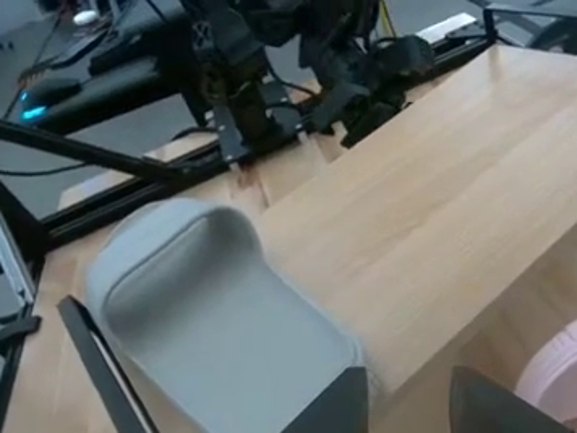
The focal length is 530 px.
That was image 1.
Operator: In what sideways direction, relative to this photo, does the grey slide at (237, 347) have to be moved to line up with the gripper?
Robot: Right
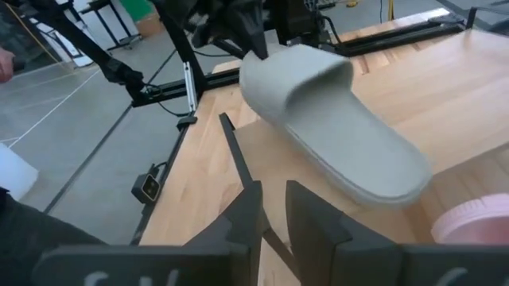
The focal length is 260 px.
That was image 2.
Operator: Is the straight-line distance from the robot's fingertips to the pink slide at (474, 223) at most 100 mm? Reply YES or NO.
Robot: NO
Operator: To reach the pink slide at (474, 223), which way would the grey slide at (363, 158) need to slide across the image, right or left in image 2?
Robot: Right
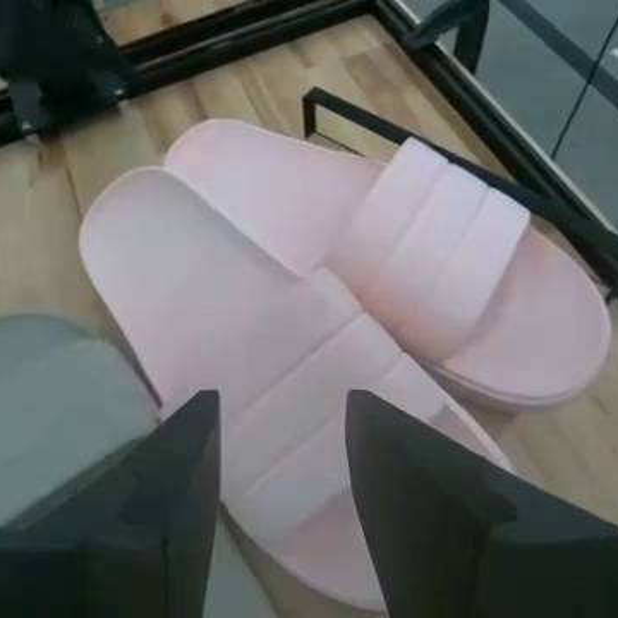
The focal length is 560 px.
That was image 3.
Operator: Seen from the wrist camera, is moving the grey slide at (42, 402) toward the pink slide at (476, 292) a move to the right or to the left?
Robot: Right
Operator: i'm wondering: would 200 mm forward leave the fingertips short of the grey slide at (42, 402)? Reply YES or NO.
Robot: NO
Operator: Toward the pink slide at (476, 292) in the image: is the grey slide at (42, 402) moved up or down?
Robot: Up
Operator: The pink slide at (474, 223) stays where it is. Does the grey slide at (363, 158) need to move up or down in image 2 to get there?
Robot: Down
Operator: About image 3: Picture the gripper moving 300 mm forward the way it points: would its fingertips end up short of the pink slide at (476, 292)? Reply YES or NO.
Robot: NO
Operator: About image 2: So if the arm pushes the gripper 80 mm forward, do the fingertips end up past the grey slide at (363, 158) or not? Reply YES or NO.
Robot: NO
